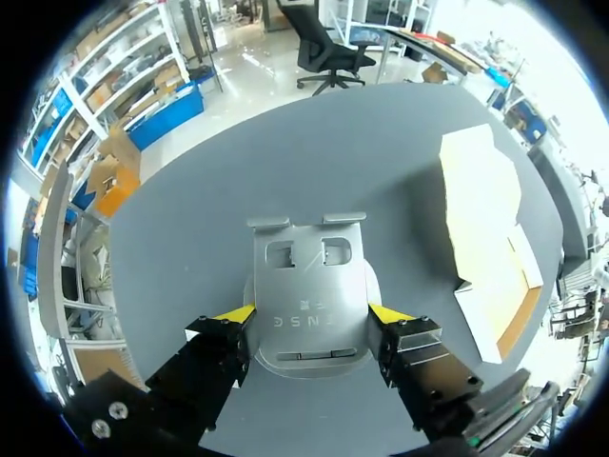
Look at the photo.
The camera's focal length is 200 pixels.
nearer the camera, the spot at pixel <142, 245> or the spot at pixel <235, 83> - The spot at pixel <142, 245>
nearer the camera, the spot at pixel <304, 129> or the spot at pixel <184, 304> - The spot at pixel <184, 304>
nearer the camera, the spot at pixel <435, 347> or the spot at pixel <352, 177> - The spot at pixel <435, 347>
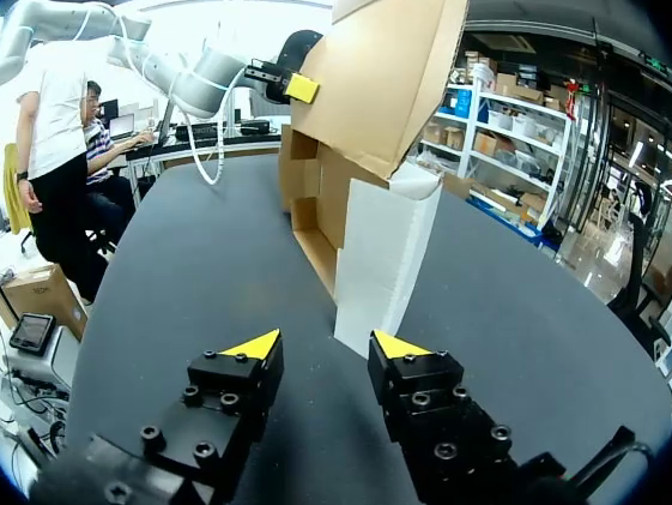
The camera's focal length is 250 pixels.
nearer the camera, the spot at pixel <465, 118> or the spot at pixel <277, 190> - The spot at pixel <277, 190>
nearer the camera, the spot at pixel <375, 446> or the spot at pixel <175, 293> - The spot at pixel <375, 446>
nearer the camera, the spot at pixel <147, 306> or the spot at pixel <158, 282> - The spot at pixel <147, 306>
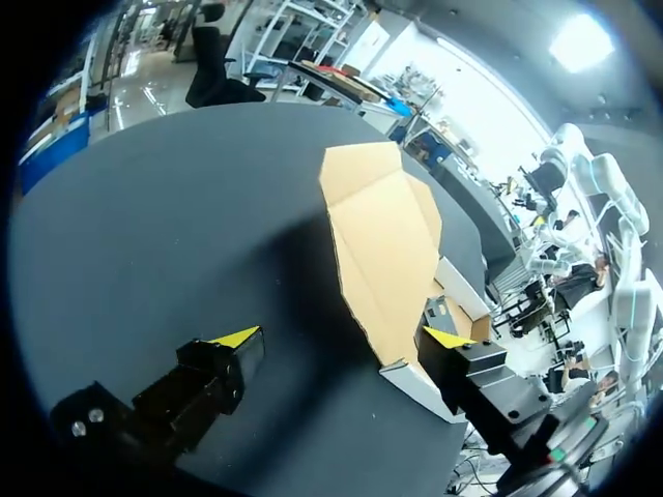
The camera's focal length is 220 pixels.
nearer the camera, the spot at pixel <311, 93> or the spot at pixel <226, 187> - The spot at pixel <226, 187>
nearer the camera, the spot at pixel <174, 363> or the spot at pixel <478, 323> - The spot at pixel <174, 363>
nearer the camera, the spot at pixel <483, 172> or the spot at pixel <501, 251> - The spot at pixel <501, 251>
